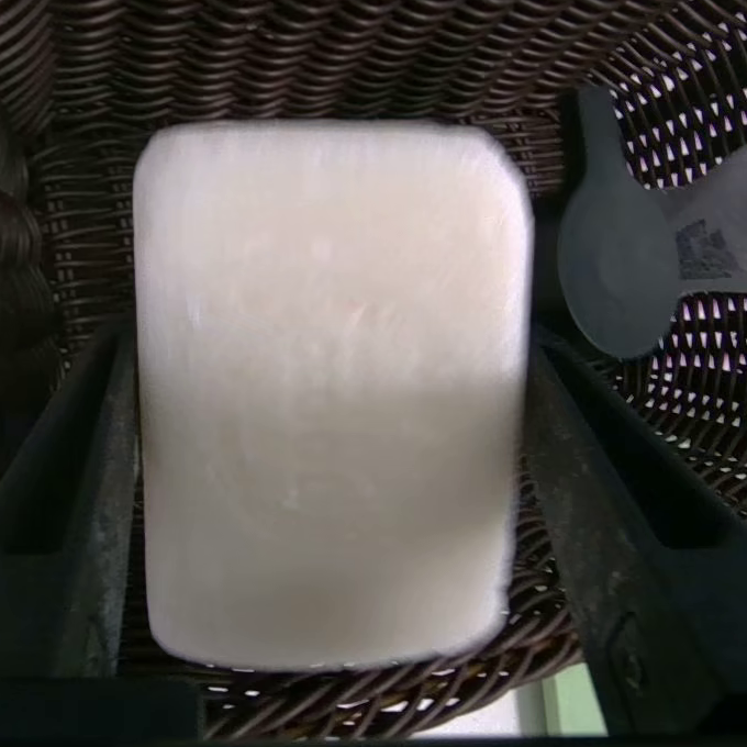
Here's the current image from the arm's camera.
(1) Would the soap bar make it through a 42 mm-wide passage?
Solution: no
(2) What size is the soap bar along its longest edge?
Solution: roughly 112 mm
(3) I want to know how far the soap bar is from the camera.
Solution: roughly 141 mm
